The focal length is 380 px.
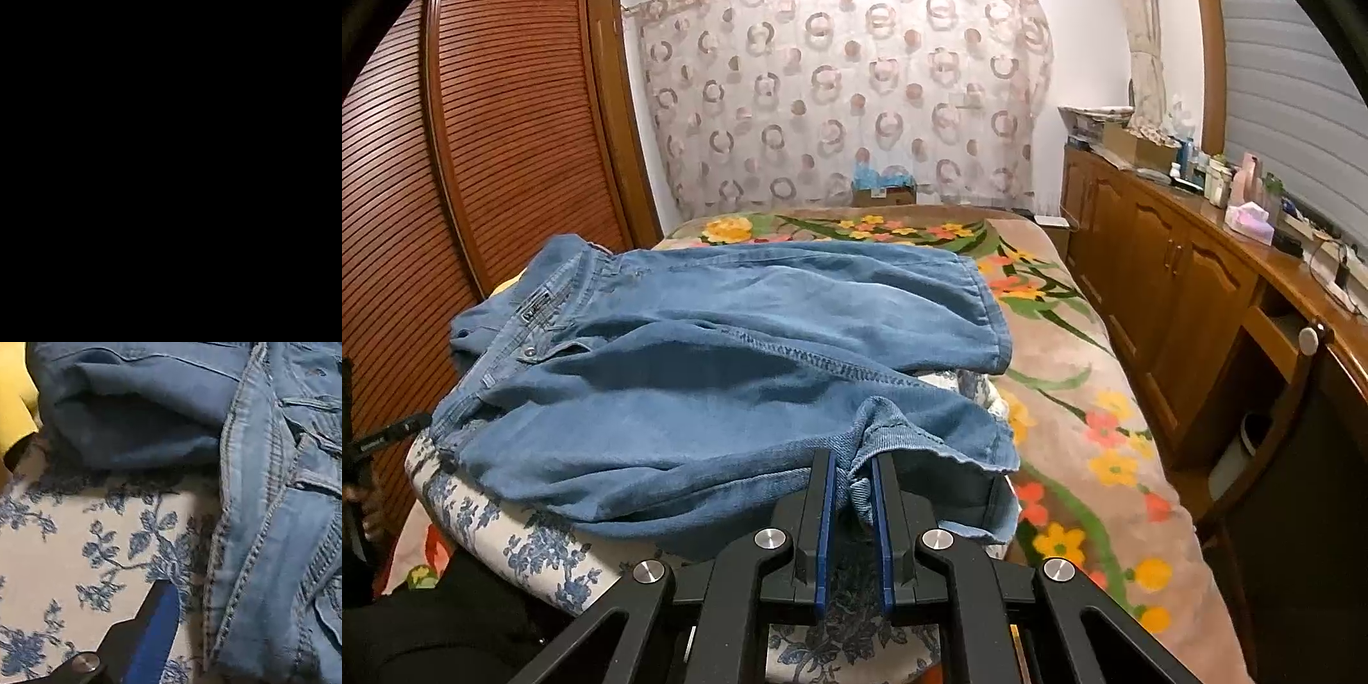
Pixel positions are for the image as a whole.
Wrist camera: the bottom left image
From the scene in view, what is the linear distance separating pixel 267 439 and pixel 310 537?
7.0 centimetres

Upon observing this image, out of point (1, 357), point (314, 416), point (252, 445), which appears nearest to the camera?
point (252, 445)

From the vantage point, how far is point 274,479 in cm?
18.7

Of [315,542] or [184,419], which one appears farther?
[184,419]

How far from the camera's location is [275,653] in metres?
0.13

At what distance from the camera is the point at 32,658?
144 millimetres

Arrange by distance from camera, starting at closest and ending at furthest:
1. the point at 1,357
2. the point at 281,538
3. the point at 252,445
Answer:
the point at 281,538, the point at 252,445, the point at 1,357

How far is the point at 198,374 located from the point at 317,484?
92 mm

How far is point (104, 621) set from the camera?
160 mm

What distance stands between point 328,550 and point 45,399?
0.528 feet

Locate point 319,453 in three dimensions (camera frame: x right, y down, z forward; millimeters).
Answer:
(88, -36, 217)

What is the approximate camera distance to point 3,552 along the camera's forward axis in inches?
7.07

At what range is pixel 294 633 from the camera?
0.13m

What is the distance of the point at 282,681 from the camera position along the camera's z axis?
129mm

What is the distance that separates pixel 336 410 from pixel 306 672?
0.22m

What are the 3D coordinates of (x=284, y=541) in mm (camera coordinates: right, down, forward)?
(47, 12, 154)

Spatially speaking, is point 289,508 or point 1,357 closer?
point 289,508

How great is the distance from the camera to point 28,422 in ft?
1.49

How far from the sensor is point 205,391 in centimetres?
20.6

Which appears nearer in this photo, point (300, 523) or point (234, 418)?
point (300, 523)

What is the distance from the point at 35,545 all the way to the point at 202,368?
0.14m

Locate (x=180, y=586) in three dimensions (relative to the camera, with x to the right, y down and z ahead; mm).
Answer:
(4, 34, 175)

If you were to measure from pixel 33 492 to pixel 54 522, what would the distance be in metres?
0.03
